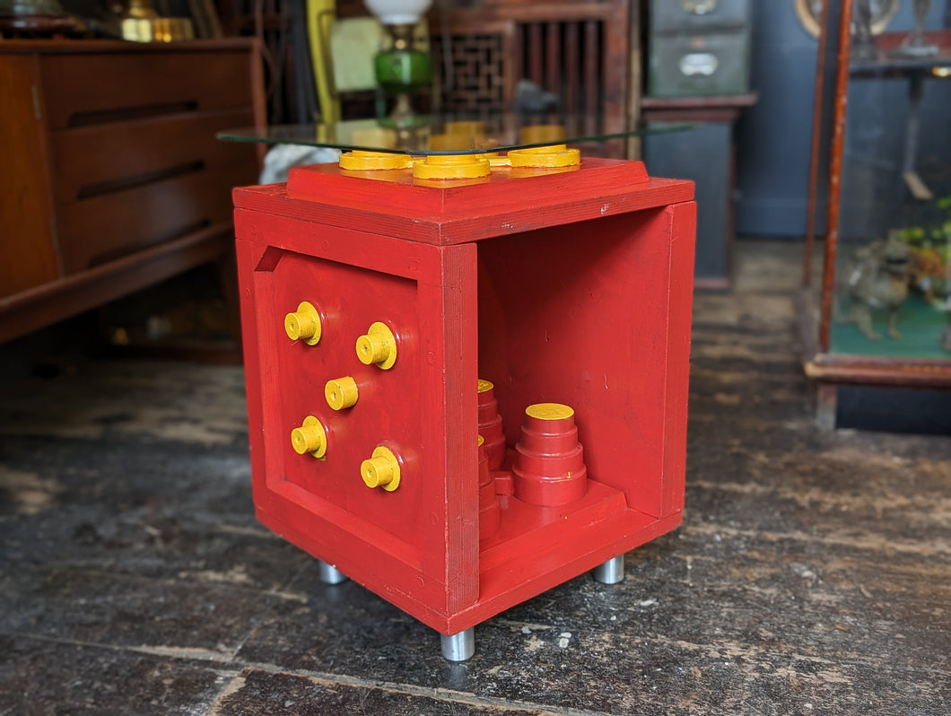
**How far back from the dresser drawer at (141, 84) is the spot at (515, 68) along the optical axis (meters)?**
0.94 metres

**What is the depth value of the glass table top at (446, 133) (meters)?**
1.97 metres

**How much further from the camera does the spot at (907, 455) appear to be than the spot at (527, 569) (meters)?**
0.55 metres

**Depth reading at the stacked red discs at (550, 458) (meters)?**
1.86 metres

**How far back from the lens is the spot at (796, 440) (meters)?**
2.36 metres

